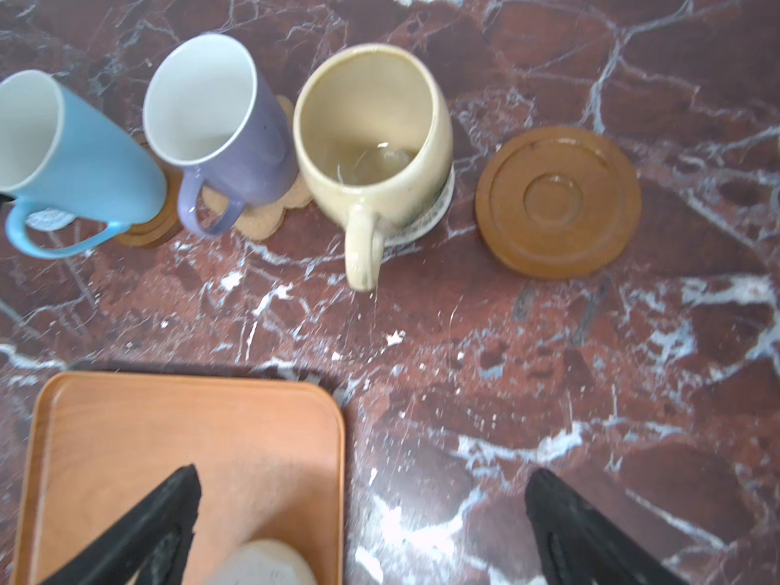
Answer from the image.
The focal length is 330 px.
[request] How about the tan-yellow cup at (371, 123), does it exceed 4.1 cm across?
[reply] yes
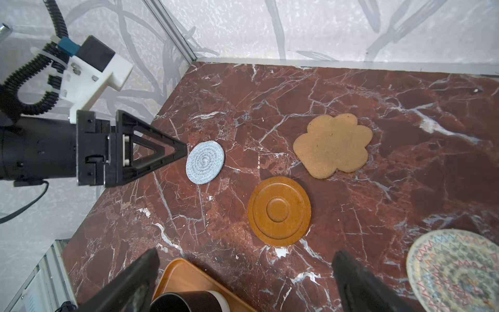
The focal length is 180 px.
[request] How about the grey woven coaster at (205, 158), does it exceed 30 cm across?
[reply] no
